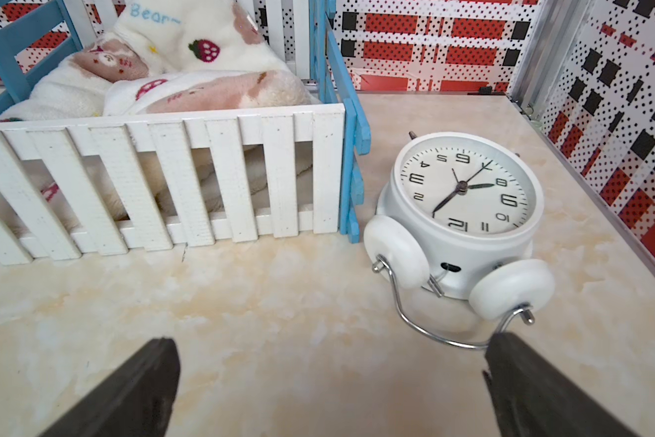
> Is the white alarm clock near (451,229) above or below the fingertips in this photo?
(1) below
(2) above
2
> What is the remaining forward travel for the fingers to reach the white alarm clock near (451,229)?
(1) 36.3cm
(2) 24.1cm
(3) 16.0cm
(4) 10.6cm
4
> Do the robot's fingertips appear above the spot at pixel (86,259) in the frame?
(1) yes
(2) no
2
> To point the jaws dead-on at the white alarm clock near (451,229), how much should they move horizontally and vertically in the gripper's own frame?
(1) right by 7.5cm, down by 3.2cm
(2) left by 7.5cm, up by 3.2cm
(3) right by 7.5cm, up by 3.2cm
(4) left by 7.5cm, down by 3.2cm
1
